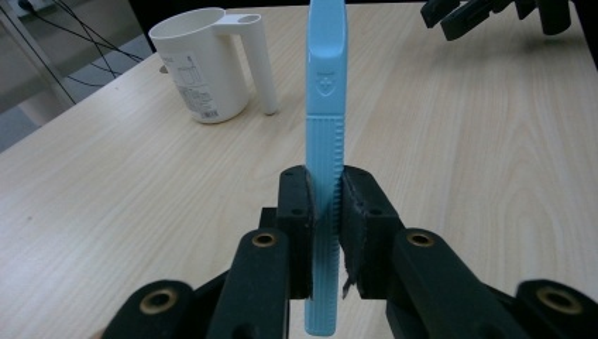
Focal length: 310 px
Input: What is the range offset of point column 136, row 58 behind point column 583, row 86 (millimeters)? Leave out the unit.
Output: 1262
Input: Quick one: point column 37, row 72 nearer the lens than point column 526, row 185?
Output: no
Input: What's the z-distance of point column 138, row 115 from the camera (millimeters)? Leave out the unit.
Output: 382
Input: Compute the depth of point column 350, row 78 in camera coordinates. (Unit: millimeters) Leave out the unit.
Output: 363
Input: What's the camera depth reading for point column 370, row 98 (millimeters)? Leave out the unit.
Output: 325
